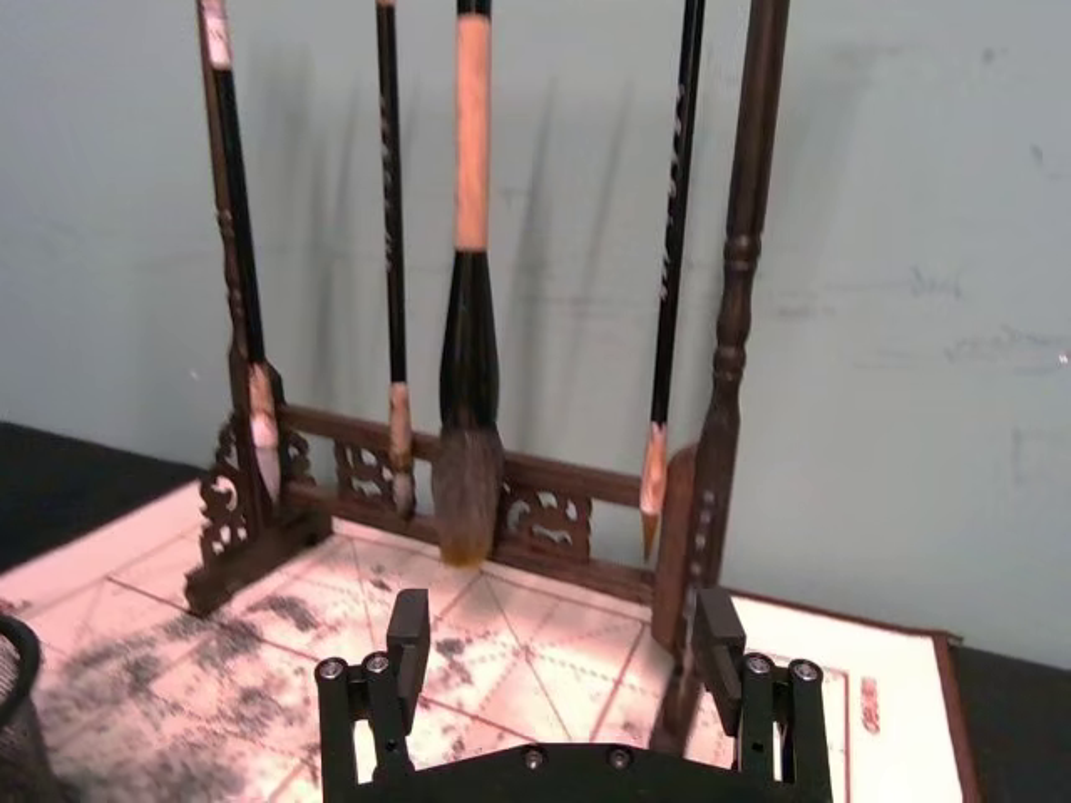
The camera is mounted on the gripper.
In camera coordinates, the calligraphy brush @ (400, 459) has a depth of 12.1in.
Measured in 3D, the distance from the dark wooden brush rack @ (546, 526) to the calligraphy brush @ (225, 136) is 9.0in.
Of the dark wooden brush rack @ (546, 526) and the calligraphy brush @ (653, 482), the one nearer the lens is the calligraphy brush.
